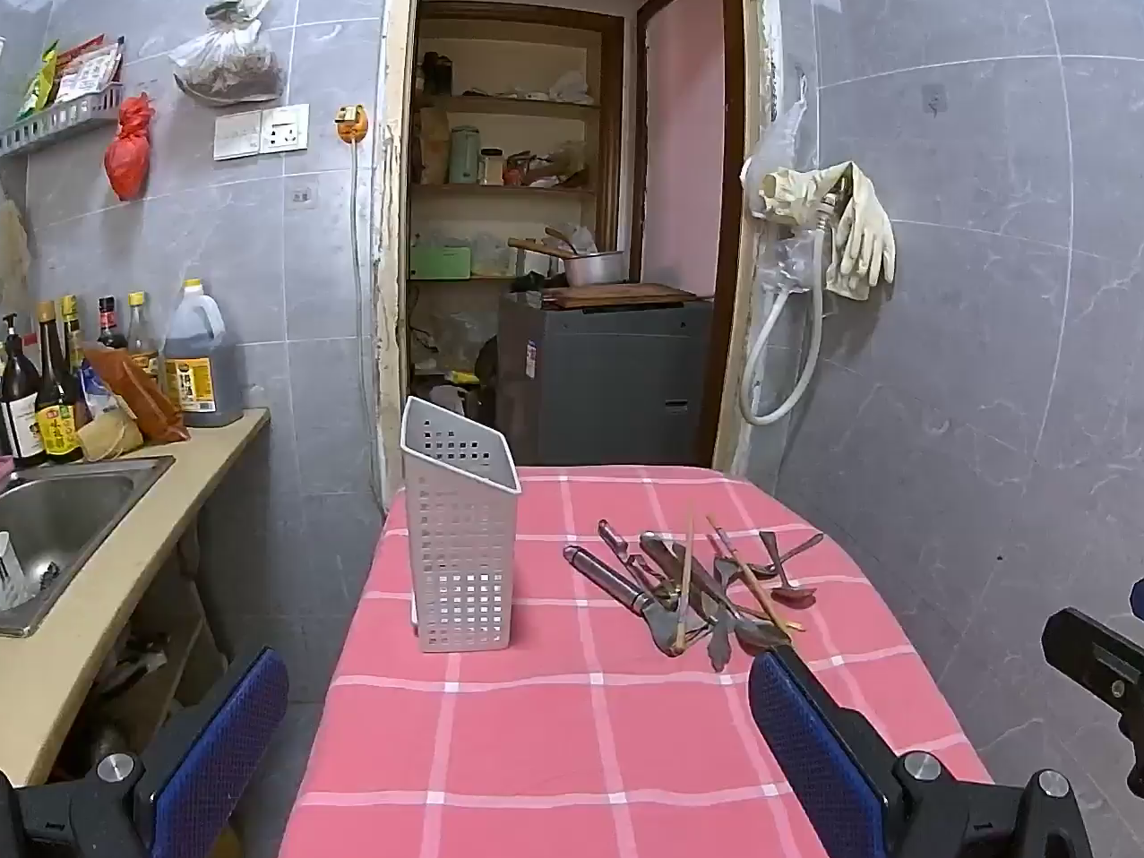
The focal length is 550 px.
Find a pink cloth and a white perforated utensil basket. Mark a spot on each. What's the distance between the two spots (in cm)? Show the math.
Pink cloth: pixel (562, 831), depth ≈ 25.9 cm
White perforated utensil basket: pixel (462, 479), depth ≈ 34.6 cm
Gap across the image ≈ 20.1 cm
Depth gap = 34.6 - 25.9 = 8.7 cm
Distance = √(gap across the image² + depth gap²) = √(20.1² + 8.7²) = 21.9 cm
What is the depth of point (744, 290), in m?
1.01
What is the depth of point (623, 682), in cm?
37.8
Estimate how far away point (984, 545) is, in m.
0.60
